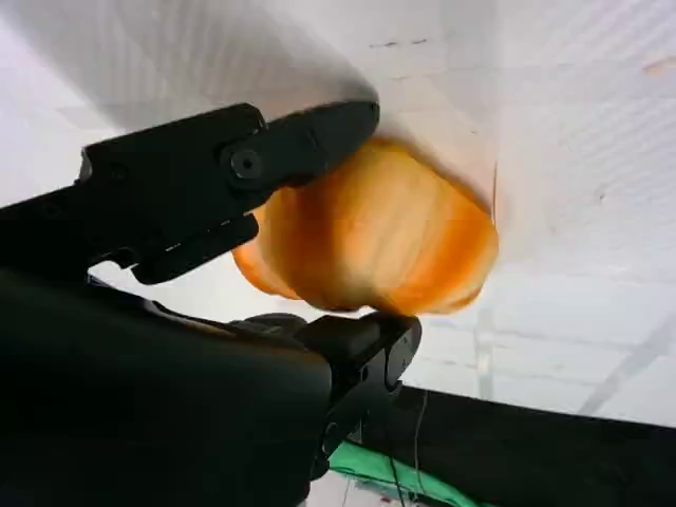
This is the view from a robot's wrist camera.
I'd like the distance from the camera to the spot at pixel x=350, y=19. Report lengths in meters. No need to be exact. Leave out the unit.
0.10
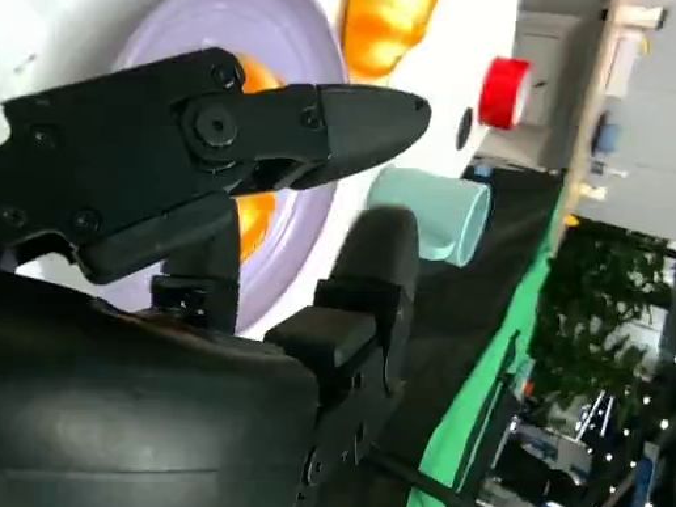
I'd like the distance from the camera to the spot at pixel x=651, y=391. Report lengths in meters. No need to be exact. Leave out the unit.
4.07
